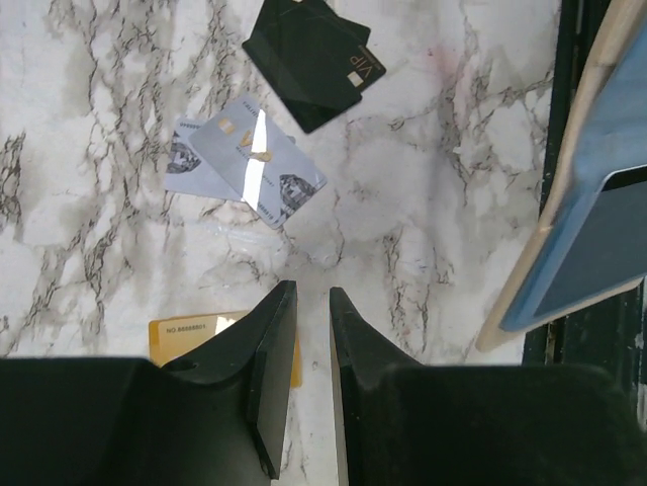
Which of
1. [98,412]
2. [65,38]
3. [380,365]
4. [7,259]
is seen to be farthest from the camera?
[65,38]

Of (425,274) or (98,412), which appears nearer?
(98,412)

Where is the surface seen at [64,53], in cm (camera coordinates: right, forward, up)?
(-18.5, 27.7, 13.7)

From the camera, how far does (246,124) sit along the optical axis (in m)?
0.285

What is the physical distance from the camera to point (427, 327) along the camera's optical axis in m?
0.282

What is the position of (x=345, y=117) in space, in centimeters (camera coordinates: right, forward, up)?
(1.4, 29.7, 9.7)

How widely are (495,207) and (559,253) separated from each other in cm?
20.0

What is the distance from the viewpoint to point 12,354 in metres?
0.246

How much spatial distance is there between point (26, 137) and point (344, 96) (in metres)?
0.223

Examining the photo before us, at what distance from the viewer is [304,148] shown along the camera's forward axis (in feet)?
0.950

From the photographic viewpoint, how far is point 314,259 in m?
0.279

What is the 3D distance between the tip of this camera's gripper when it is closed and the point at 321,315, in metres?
0.128

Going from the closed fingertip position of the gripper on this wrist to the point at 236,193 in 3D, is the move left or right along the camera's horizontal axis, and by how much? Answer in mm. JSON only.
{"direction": "left", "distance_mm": 57}

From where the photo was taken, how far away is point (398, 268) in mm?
286

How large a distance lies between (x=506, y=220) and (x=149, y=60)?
291 mm

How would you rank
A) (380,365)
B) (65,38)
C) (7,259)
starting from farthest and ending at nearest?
(65,38) > (7,259) > (380,365)

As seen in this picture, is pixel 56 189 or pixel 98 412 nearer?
pixel 98 412

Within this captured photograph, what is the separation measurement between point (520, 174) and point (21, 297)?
1.193 ft

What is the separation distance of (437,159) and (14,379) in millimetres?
301

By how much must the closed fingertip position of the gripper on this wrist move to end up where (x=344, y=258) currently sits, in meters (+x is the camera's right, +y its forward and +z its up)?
(0.019, 0.133, 0.011)

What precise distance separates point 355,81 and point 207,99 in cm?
11.1

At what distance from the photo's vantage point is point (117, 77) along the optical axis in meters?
0.279

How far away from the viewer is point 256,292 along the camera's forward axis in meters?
0.271

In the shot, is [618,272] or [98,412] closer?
[98,412]

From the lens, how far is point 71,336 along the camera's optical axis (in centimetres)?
25.2

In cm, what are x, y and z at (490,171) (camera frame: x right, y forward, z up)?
(12.8, 30.6, 5.9)

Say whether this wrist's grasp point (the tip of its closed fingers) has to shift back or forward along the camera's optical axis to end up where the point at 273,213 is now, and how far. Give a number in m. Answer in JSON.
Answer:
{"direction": "forward", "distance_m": 0.129}
